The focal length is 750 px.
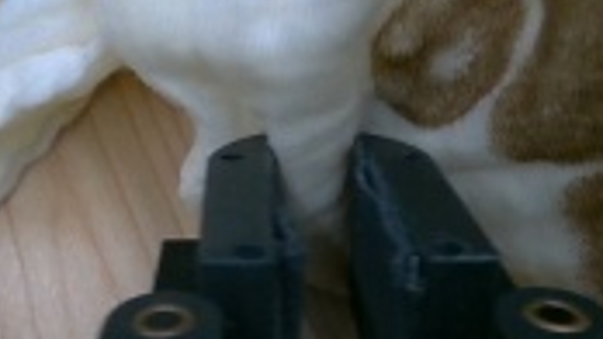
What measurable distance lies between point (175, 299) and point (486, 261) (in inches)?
1.15

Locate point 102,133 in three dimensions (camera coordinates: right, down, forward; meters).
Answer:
(-0.033, -0.006, 0.121)

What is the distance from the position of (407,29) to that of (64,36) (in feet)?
0.17

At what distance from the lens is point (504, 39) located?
0.08 metres

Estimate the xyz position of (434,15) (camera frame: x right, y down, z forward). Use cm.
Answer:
(1.4, -1.6, 8.1)

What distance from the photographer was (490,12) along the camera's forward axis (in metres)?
0.08

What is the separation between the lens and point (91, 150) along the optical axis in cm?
12.2

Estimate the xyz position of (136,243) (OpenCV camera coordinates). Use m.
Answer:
(-0.026, 0.012, 0.117)

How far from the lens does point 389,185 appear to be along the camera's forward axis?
3.27 inches

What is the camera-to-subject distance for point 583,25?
0.08m

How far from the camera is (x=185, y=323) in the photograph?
0.07 metres

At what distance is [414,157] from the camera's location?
0.292 ft

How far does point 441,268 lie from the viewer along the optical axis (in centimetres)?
7.1

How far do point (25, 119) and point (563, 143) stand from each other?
0.247 ft

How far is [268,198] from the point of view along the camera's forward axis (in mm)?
83

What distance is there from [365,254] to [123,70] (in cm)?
5.8

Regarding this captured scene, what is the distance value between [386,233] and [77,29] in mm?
58
